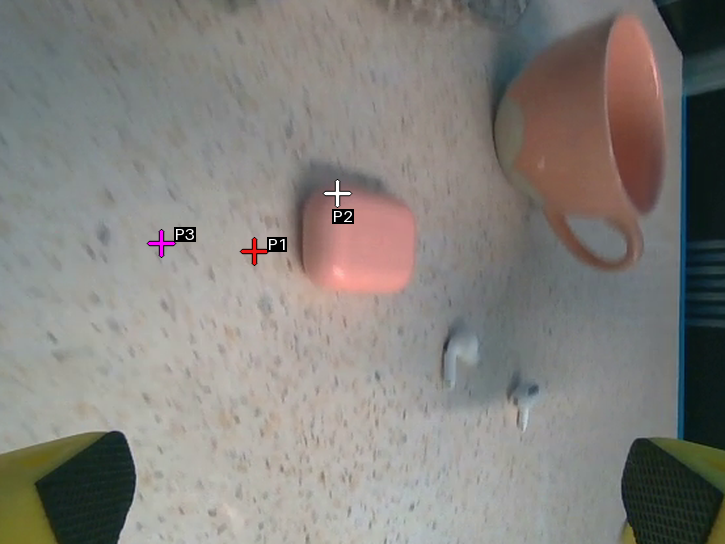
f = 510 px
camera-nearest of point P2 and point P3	point P3
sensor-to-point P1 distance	0.20 metres
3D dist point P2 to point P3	0.07 metres
